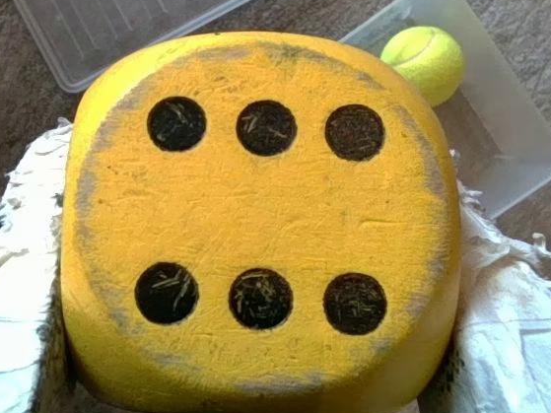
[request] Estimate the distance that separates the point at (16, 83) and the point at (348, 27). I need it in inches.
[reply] 11.6
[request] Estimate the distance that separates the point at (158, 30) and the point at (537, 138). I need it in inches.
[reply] 12.7
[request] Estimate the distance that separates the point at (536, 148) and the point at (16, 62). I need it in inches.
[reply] 17.3
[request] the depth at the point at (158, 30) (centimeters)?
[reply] 53.4
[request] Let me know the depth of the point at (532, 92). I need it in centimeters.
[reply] 59.1
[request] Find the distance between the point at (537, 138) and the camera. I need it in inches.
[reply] 21.0
